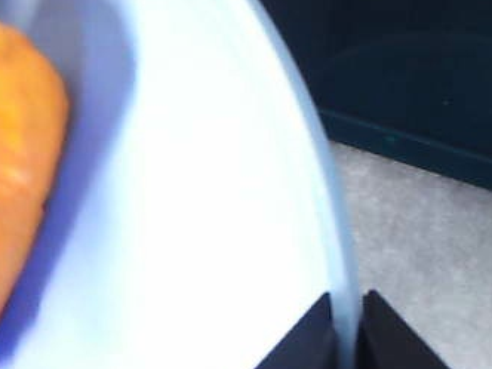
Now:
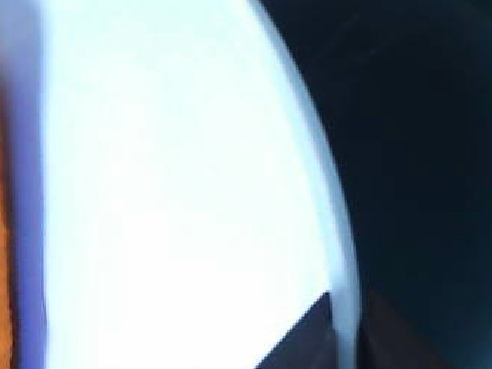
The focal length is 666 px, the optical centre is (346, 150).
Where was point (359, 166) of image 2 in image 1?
out of view
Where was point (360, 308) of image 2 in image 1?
on the gripper
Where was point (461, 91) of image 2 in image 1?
out of view
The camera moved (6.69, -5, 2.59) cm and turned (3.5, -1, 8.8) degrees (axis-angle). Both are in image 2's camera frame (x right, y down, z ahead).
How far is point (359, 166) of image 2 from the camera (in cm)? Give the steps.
Match in image 1: out of view, so can't triangulate
Depth ≈ 19.1 cm
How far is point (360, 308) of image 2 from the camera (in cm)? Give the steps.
Match in image 1: it moves with the camera, so can't triangulate
Depth ≈ 11.0 cm
